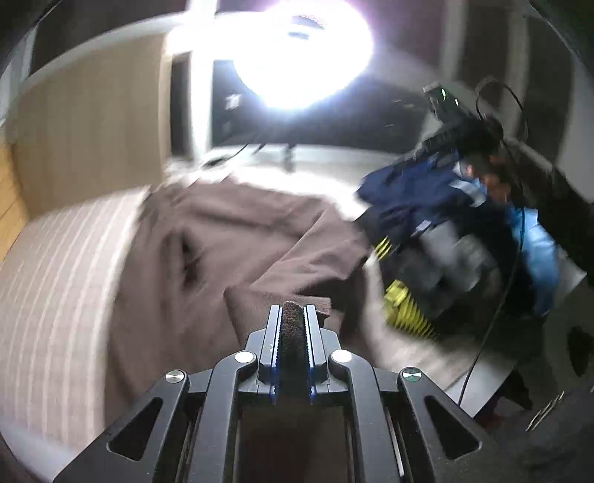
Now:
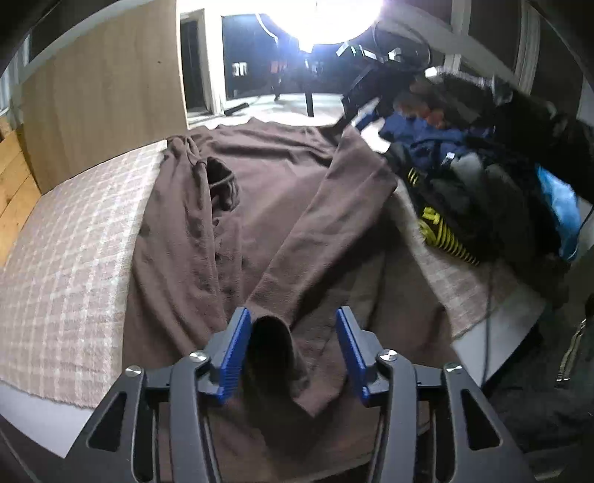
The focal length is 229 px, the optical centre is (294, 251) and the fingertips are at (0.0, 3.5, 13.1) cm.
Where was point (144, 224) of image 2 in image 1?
[121, 286]
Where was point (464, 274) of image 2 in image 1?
[423, 352]
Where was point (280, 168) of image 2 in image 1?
[250, 241]
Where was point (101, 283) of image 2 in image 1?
[82, 337]
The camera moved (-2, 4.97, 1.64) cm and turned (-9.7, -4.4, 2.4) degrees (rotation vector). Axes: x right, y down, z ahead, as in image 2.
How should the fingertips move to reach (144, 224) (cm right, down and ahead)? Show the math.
In image 1: (121, 286)
Lens distortion: too large to triangulate
Estimated depth: about 22.6 cm
Right of the camera: about -17.7 cm
Down from the camera: about -3.1 cm
From the fingertips = (right, down, depth) - fingertips = (-17.7, -3.1, 22.6) - (0.0, 3.5, 13.1) = (-17.7, -6.6, 9.5) cm
Would closing now pinch that exact spot? no
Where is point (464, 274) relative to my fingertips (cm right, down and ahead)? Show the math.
In image 1: (423, 352)
Lens distortion: too large to triangulate
Estimated depth: about 22.6 cm
Right of the camera: about 21.0 cm
Down from the camera: about 2.9 cm
From the fingertips = (right, down, depth) - fingertips = (21.0, 2.9, 22.6) - (0.0, 3.5, 13.1) = (21.0, -0.6, 9.5) cm
Would closing now pinch that exact spot? no
